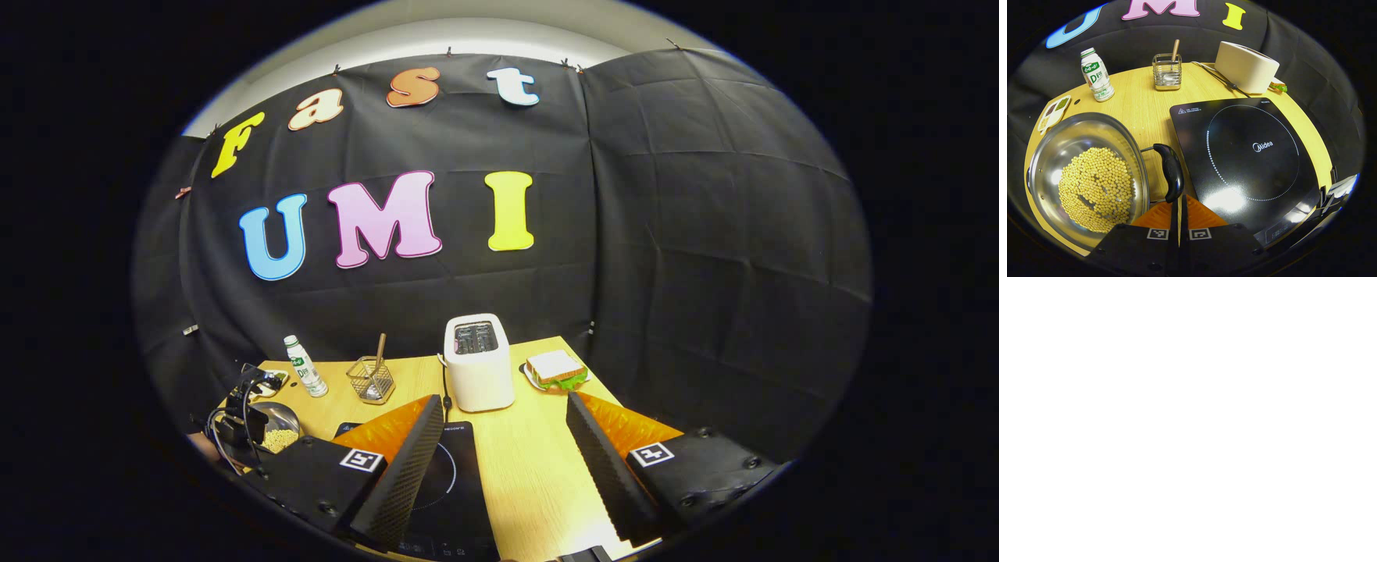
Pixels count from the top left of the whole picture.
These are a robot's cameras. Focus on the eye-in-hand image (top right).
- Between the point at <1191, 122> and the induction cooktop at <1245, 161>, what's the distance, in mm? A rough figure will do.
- 112 millimeters
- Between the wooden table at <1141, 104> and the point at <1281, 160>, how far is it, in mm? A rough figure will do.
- 349 millimeters
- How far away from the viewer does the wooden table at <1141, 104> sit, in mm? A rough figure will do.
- 294 millimeters
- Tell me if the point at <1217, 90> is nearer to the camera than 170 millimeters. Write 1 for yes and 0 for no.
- 0
